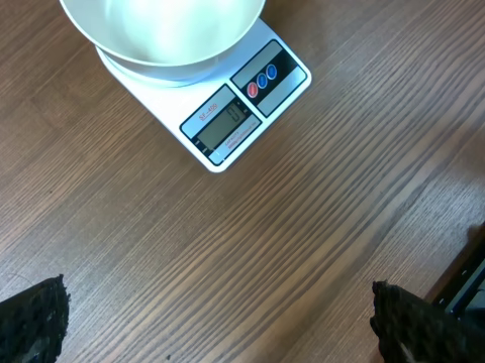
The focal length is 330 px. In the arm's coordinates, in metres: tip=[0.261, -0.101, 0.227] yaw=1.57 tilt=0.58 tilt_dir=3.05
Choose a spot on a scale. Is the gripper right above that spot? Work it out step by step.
Scale: at (218, 111)
Spot straight below the gripper: (211, 244)
Gap right in the picture ~ 0.004 m
Gap up in the picture ~ 0.133 m
Picture right, in the arm's axes = (cos(yaw), sin(yaw)) = (cos(1.57), sin(1.57)) = (0.001, 1.000)
Picture up, in the arm's axes = (-sin(yaw), cos(yaw)) = (-1.000, 0.001)
Move = gap right * picture right + gap up * picture up = 0.004 * (0.001, 1.000) + 0.133 * (-1.000, 0.001) = (-0.133, 0.004) m
Goal = tip + move = (0.261, -0.101) + (-0.133, 0.004) = (0.128, -0.097) m
Length of the move = sqrt((-0.133)**2 + 0.004**2) = 0.133 m
Lined up (within 0.02 m)? 0.133 >= 0.02, so no
